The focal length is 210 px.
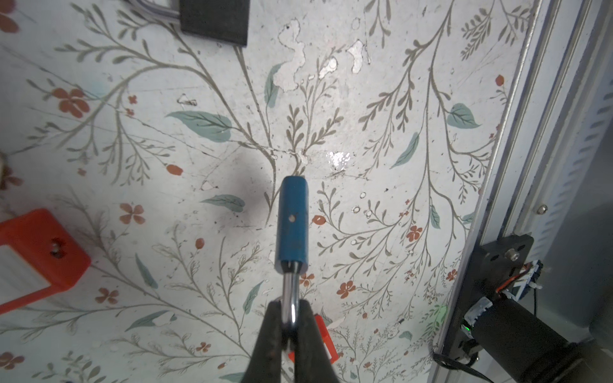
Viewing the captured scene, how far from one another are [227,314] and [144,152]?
0.133m

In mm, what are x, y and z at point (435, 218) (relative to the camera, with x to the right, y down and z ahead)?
(132, 24, 192)

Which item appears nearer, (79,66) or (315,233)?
(79,66)

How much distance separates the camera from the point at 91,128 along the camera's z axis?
0.345 feet

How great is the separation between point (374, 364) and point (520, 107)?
29.9 cm

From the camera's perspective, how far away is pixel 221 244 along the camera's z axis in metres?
0.148

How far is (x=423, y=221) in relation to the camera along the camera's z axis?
191 millimetres

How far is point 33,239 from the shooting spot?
10.3cm

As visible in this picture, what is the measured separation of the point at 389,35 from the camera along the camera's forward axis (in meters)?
0.122

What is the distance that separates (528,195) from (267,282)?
0.872 feet

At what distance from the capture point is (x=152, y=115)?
4.30 inches

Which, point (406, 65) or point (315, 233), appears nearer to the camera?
point (406, 65)

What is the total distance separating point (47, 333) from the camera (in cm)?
14.3

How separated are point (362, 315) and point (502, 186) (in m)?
0.176

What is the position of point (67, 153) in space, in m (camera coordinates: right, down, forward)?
(-0.109, -0.017, 0.107)

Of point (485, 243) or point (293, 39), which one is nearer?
point (293, 39)

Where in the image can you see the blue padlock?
[292, 222]

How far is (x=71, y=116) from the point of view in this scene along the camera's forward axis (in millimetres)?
102
